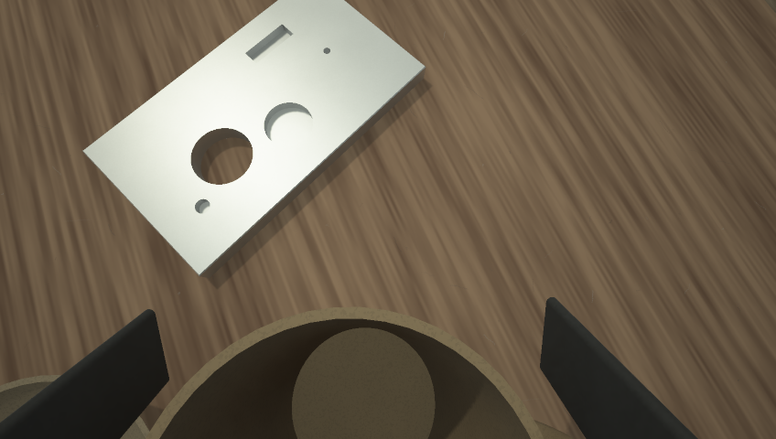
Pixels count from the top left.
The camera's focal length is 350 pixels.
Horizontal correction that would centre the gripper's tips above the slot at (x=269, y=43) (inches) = 6.4
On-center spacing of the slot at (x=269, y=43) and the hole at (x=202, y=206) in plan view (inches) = 3.9
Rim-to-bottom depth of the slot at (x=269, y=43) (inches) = 0.2
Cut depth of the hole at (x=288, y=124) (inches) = 0.2
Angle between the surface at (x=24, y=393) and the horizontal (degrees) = 51
